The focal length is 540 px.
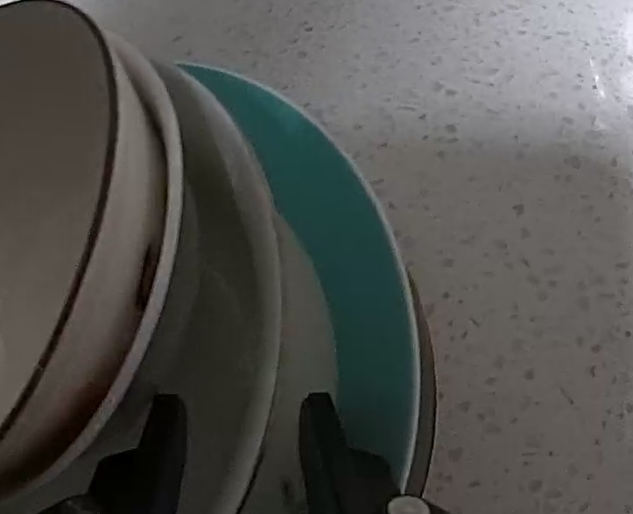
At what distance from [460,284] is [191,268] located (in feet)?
0.274

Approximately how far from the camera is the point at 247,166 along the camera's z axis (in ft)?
0.387

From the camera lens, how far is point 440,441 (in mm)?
143

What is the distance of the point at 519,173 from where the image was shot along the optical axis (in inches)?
6.40

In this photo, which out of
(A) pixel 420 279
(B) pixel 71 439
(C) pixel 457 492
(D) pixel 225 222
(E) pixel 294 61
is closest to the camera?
(B) pixel 71 439

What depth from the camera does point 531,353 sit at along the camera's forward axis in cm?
14.5

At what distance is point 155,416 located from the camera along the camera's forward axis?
100 millimetres

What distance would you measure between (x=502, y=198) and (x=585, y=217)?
2.7cm

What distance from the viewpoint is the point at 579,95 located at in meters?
0.164

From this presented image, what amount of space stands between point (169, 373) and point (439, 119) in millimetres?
123

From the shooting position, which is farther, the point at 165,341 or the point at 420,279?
the point at 420,279

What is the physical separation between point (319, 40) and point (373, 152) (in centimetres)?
5.9

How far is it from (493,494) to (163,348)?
98 mm

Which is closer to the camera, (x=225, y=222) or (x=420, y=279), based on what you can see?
(x=225, y=222)

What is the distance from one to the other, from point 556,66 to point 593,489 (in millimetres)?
137

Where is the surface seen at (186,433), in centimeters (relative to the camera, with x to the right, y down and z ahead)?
(-2.6, 3.6, 10.3)

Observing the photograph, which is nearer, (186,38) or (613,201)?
(613,201)

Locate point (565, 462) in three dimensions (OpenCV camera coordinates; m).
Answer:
(0.071, 0.056, 0.132)

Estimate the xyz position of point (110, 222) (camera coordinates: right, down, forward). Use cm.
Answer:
(-3.6, -0.6, 8.9)

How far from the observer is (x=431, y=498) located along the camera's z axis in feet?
0.455

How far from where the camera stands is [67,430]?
8.7 cm

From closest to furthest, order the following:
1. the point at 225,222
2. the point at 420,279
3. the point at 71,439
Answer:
the point at 71,439 → the point at 225,222 → the point at 420,279

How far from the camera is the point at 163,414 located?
0.330 ft
